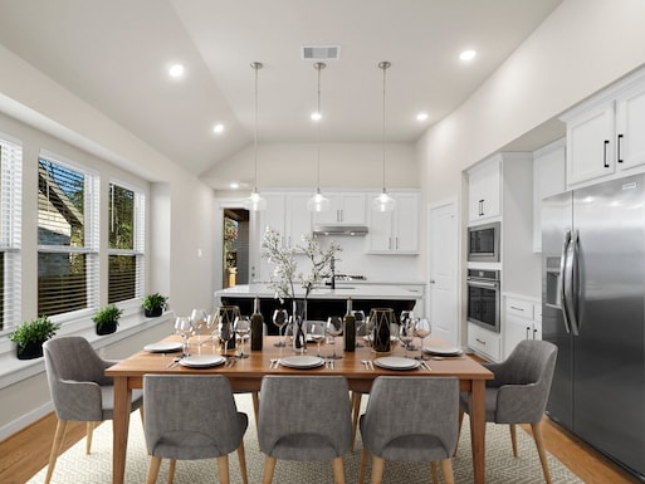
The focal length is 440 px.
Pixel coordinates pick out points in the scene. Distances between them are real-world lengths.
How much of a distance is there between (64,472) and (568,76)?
13.4 ft

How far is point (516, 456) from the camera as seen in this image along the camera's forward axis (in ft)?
8.77

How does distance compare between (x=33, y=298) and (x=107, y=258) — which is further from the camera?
(x=107, y=258)

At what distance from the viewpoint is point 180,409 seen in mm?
1851

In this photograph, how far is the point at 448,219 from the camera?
19.1ft

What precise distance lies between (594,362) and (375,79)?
3255mm

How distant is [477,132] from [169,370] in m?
4.04

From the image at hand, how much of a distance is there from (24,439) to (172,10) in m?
3.13

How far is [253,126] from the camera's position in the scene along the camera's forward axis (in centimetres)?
621

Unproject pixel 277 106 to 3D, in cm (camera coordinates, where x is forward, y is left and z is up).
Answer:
(537, 55, 166)

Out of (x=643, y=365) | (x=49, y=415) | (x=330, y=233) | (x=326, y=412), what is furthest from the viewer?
(x=330, y=233)

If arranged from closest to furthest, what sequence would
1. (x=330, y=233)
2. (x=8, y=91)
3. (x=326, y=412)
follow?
(x=326, y=412)
(x=8, y=91)
(x=330, y=233)

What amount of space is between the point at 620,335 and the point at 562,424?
932mm

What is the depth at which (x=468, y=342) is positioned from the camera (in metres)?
5.33

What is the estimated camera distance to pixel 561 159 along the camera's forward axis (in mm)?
4062

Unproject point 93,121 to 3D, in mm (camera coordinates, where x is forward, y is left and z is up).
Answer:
(3767, 1966, 1036)

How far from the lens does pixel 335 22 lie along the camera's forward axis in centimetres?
343

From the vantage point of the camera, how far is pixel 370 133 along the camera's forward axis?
6558mm

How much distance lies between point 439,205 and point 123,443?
16.2 feet

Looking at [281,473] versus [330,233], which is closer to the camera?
[281,473]

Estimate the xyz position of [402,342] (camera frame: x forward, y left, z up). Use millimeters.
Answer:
(2630, -483, -605)

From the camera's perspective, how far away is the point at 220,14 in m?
3.31

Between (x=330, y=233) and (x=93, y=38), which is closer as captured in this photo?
(x=93, y=38)
